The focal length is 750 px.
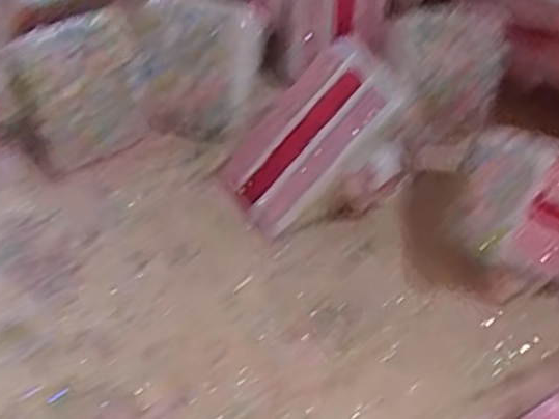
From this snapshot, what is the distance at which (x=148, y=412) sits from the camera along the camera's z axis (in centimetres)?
29.5

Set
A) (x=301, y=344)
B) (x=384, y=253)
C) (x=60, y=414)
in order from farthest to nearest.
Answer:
(x=384, y=253) → (x=301, y=344) → (x=60, y=414)

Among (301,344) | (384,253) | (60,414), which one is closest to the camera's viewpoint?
(60,414)

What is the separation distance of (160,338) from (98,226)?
0.215ft

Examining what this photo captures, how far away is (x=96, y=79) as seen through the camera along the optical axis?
34.1 centimetres

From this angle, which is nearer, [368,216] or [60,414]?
[60,414]

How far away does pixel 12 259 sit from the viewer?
0.329m

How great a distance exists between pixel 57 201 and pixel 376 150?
15.1 cm

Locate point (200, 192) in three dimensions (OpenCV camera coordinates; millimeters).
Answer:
(-38, -8, 361)

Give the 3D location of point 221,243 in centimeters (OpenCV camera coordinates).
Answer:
(-2.7, 1.6, 34.8)

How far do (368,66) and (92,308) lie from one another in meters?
0.161

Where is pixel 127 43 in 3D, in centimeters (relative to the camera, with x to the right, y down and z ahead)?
(-7.1, -7.7, 34.6)

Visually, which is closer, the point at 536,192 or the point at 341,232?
the point at 536,192

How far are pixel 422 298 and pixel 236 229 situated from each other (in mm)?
91

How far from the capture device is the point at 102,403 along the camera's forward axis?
0.294 m

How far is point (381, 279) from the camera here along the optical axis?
0.343m

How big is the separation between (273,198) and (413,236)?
7.0 centimetres

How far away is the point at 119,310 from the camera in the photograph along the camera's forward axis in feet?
1.055

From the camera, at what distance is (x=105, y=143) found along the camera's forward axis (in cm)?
36.2

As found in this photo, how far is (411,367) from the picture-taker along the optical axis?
1.039 ft

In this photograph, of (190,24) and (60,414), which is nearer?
(60,414)

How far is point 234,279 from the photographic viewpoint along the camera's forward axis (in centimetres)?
33.6

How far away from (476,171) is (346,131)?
0.059 m
